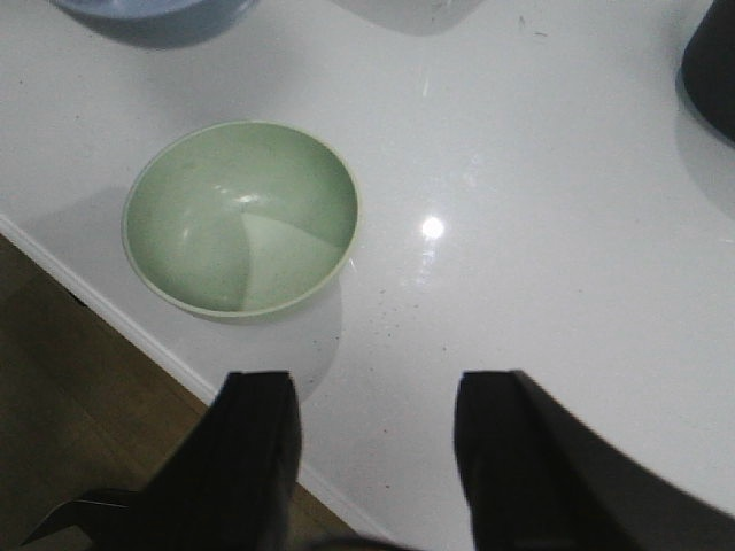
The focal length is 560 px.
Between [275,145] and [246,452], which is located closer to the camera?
[246,452]

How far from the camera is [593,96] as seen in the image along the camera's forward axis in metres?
0.457

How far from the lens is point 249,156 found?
365mm

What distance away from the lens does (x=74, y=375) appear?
1075 millimetres

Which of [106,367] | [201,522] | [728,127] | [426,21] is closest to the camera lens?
[201,522]

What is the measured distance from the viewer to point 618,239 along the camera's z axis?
392 mm

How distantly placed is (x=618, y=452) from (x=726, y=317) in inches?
13.56

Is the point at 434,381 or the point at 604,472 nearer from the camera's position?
the point at 604,472

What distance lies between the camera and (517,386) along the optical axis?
106mm

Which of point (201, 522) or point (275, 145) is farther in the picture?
point (275, 145)

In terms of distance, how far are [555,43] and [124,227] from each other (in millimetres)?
381

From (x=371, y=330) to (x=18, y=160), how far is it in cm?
28.3

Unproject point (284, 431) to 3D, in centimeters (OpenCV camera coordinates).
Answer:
(-1.4, 2.9, 9.9)

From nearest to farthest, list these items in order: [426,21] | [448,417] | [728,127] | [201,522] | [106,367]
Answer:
[201,522] → [448,417] → [728,127] → [426,21] → [106,367]

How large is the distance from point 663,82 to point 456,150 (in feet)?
0.629

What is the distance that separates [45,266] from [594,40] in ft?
1.522

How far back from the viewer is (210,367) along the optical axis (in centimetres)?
34.0

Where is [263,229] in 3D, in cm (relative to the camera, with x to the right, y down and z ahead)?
(-6.6, -2.2, 37.5)

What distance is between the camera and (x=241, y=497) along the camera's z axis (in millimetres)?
79

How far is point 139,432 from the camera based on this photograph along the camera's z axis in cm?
103.0

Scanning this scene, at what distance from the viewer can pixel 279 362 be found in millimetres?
343

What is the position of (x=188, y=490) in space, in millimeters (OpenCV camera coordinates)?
(-25, 32, 81)

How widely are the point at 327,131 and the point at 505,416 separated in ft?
1.176
